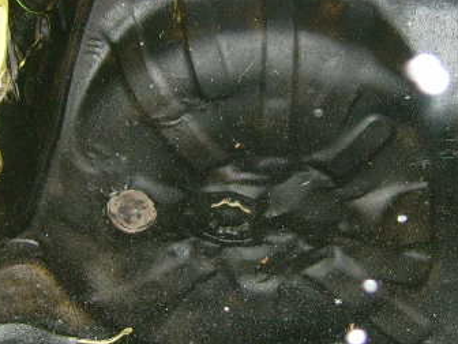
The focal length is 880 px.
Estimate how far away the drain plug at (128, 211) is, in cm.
100.0
